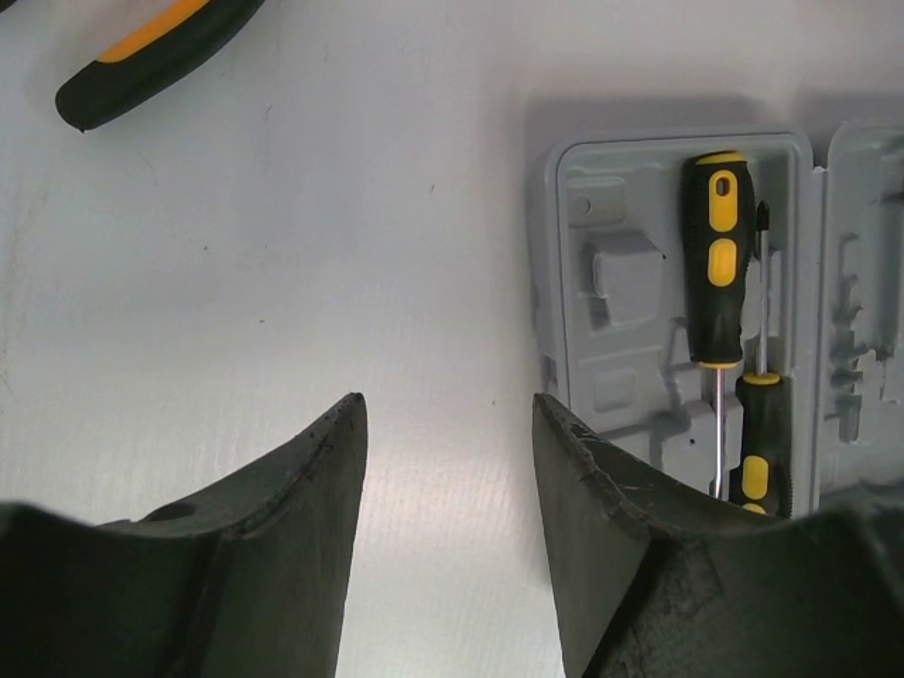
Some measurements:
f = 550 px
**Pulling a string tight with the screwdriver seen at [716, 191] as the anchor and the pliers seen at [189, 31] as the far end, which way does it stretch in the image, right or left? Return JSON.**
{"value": "left"}

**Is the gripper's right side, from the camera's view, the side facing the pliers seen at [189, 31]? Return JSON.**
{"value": "no"}

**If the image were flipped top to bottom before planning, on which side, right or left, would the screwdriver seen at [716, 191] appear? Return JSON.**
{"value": "right"}

